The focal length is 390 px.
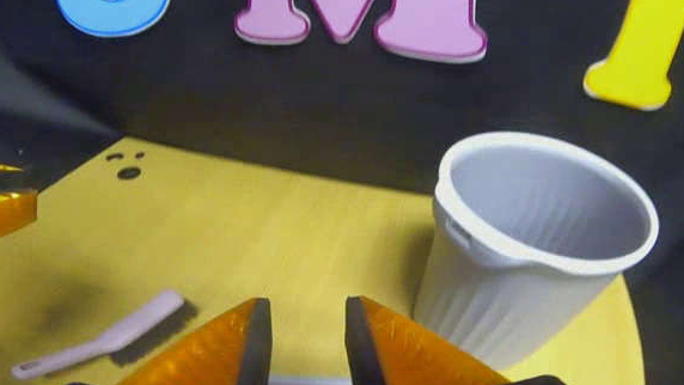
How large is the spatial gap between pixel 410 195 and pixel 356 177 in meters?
0.107

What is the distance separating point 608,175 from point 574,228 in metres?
0.079

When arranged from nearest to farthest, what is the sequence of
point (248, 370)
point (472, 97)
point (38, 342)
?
point (248, 370), point (38, 342), point (472, 97)

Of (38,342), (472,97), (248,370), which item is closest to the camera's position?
(248,370)

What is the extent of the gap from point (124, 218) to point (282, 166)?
1.011 ft

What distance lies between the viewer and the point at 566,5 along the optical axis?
0.370 m

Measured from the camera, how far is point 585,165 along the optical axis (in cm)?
35.6

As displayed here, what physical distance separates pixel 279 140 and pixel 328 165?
0.325 feet

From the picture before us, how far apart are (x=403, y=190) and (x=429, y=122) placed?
16.4cm

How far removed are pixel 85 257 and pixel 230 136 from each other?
0.351m

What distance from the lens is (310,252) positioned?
1.811 feet

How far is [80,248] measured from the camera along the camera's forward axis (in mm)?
502

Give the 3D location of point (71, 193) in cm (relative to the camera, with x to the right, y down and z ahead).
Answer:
(-52.7, 2.1, 61.7)

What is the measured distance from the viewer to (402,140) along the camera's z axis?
0.589 meters

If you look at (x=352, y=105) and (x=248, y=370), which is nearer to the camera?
(x=248, y=370)

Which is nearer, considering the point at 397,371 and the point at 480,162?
the point at 397,371

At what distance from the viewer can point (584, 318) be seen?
0.432 metres

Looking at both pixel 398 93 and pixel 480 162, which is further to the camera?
pixel 398 93

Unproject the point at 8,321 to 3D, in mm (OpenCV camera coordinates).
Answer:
(-442, 229, 349)

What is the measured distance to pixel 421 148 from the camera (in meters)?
0.592

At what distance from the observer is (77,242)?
511 millimetres

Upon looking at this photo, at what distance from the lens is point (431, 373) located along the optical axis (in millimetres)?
99

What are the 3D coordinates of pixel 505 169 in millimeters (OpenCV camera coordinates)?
(182, -24, 398)
